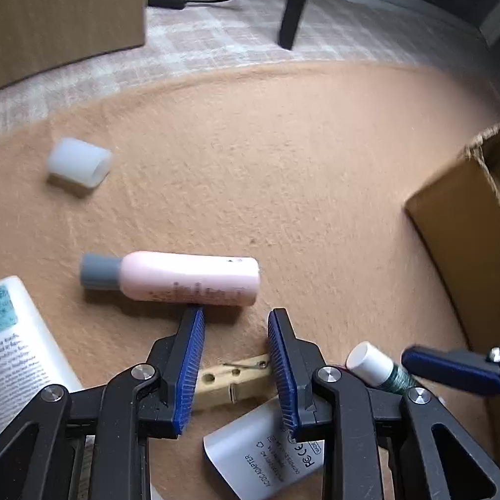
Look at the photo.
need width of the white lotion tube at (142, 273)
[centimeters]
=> 1.9 centimeters or so.
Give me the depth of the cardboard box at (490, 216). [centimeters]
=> 10.5 centimeters from the camera.
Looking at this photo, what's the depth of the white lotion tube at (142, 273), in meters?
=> Looks like 0.110 meters.
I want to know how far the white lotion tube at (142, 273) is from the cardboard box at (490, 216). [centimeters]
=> Around 15.9 centimeters.
